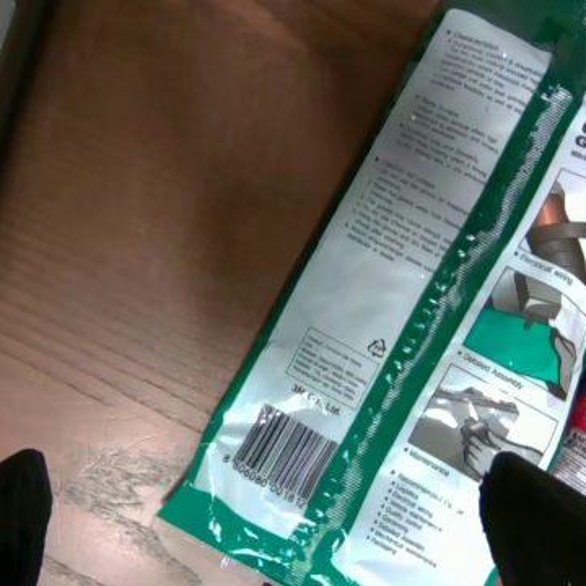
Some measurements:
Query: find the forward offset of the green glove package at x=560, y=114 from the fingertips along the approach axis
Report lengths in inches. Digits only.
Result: 6.4
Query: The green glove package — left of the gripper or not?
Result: Nope.
